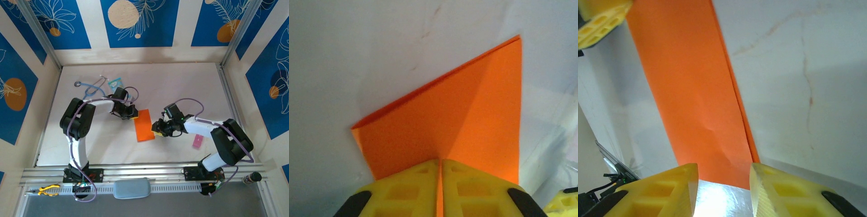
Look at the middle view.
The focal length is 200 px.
the orange sheet at [466, 120] in-plane TCP correction - right by 13 millimetres, up by 18 millimetres
fingers to the orange sheet at [466, 120] forward along the gripper's axis - 14 millimetres
